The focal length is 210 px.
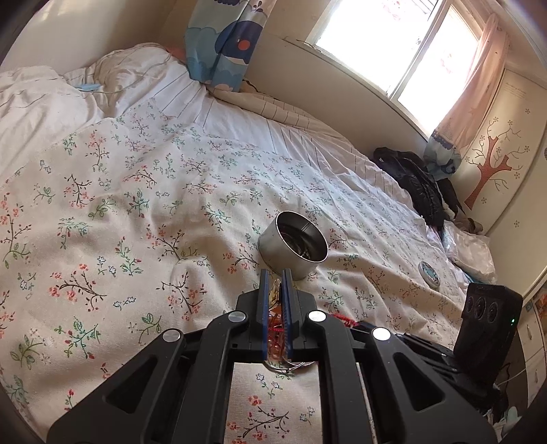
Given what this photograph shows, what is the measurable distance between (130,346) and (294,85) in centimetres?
117.9

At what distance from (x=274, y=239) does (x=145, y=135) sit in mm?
387

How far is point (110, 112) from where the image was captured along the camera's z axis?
0.331m

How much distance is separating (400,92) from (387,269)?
1.347 meters

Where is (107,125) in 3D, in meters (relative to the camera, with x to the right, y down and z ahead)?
(-0.300, -0.178, 0.268)

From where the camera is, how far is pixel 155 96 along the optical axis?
460mm

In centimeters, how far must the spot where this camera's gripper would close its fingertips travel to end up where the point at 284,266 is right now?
15.9

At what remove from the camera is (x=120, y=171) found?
0.275 m

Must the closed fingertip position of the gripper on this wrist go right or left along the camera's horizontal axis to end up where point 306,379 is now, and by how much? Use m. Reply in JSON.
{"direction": "right", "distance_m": 0.039}

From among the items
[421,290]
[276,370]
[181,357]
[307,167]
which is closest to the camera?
[181,357]

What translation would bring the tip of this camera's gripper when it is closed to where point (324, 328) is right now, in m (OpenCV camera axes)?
(0.021, 0.006, -0.059)

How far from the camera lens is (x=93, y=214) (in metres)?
0.184

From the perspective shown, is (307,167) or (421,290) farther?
(307,167)

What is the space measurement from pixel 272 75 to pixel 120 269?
108.9 cm

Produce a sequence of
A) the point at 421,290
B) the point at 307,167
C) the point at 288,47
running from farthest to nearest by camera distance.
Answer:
the point at 288,47, the point at 307,167, the point at 421,290

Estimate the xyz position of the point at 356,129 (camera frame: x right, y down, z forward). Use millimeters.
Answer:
(511, -558, 1106)

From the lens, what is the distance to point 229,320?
0.078 m

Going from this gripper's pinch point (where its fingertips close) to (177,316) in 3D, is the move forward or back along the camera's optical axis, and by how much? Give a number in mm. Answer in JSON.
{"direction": "forward", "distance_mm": 47}

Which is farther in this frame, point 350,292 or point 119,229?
point 350,292

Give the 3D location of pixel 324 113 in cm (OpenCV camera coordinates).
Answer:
(29.7, -61.0, 103.8)

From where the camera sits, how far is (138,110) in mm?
395

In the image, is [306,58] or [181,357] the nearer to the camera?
[181,357]

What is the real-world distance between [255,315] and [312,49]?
1213 mm

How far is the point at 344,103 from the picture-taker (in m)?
1.005

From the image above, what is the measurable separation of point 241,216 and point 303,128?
0.722 meters

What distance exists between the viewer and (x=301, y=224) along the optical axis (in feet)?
1.160

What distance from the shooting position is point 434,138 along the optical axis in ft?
3.388
